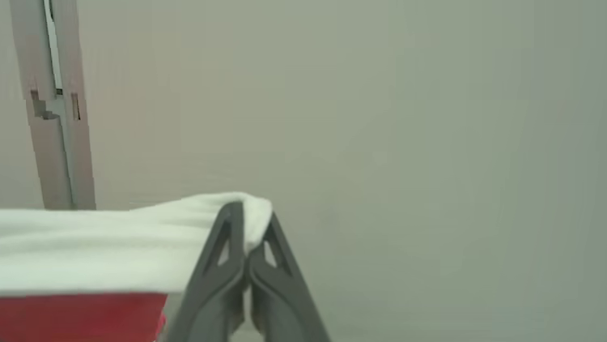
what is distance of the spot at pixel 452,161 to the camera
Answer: 23.4 in
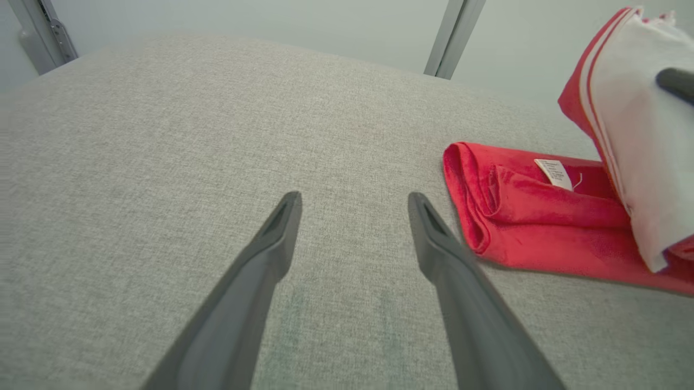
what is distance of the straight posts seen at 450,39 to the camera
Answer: 24.9 in
